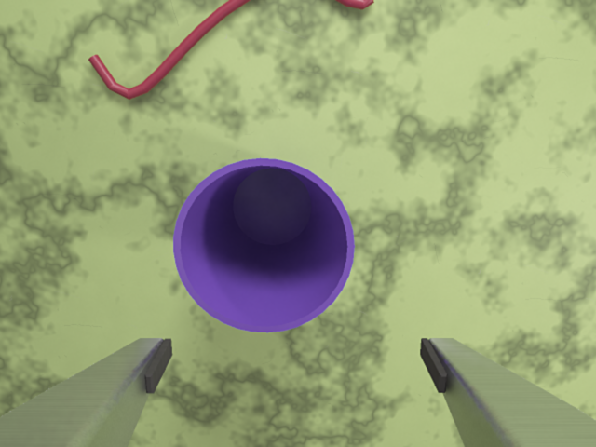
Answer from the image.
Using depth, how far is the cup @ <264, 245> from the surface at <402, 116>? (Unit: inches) approx 4.5 in
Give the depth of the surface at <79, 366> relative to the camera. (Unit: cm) It's 32.2 cm away.
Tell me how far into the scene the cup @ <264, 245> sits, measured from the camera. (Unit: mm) That's 298 mm.
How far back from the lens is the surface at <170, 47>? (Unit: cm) I'd say 27.8 cm.
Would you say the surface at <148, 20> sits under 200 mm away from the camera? nope
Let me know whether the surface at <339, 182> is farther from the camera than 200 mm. yep
